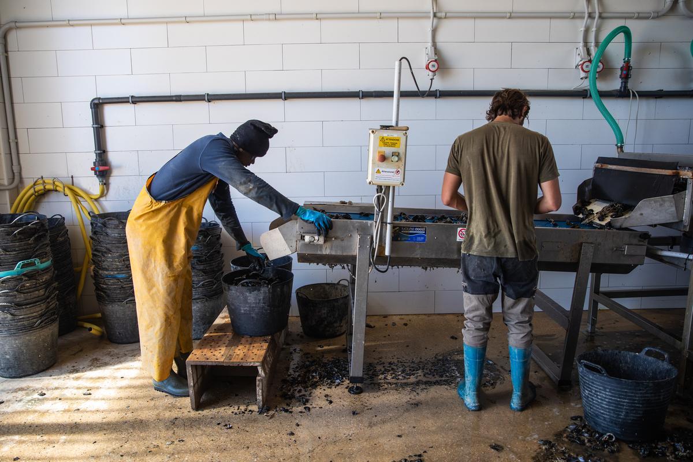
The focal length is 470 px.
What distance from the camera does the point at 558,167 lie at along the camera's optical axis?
12.5 feet

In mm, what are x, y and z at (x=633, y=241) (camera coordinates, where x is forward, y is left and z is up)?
(2498, -1520, -53)

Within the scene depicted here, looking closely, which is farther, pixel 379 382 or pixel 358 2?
pixel 358 2

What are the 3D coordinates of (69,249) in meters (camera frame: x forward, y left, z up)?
(3.55, 2.09, -0.14)

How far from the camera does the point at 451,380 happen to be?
2826 mm

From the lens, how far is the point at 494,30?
361 centimetres

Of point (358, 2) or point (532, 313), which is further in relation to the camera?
point (358, 2)

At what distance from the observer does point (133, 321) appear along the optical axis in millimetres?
3375

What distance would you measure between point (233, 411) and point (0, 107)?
292 cm

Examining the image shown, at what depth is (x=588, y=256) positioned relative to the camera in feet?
8.23

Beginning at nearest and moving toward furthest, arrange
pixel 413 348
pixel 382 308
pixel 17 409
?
1. pixel 17 409
2. pixel 413 348
3. pixel 382 308

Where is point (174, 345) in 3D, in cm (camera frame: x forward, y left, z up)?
(255, 93, -62)

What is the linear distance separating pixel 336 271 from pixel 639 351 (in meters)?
2.21

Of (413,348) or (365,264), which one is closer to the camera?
(365,264)

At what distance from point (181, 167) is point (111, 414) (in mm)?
1354

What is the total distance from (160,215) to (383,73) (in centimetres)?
205

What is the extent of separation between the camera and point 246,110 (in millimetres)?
3611

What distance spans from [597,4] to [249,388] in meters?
3.73

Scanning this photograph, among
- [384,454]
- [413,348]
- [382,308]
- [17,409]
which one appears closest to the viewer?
[384,454]

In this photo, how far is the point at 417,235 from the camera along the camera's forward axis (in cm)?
251

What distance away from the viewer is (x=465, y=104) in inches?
145

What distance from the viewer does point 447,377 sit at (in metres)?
2.87

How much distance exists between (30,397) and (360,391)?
187cm
